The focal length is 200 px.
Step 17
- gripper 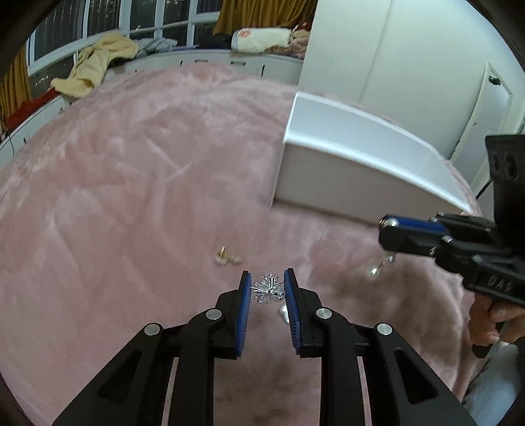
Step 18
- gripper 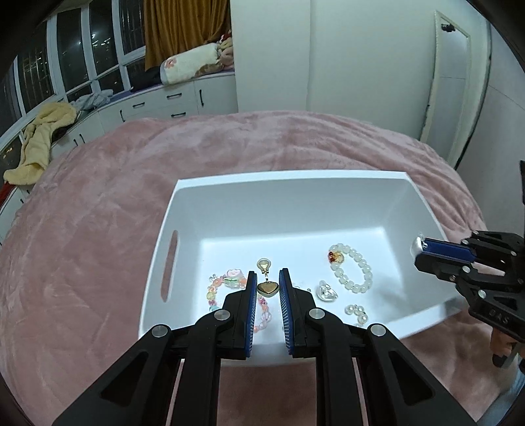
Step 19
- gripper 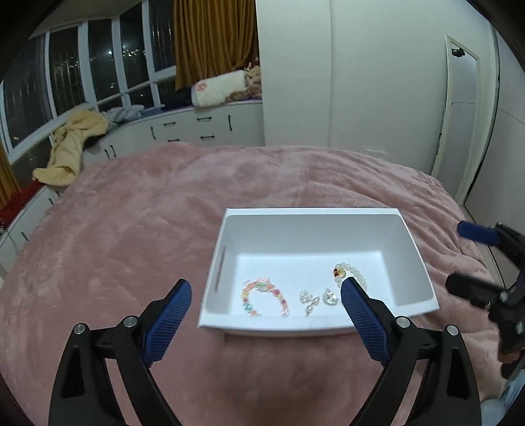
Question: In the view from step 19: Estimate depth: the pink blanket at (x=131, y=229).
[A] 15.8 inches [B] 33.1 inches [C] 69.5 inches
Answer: [A] 15.8 inches

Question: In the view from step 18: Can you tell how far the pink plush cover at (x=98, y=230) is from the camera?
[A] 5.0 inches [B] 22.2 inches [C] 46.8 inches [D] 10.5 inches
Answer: [D] 10.5 inches

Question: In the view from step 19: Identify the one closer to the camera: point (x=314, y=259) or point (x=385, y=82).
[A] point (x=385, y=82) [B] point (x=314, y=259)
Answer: [B] point (x=314, y=259)

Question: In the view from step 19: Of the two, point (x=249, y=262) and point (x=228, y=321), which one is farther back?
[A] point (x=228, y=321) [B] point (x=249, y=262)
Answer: [B] point (x=249, y=262)

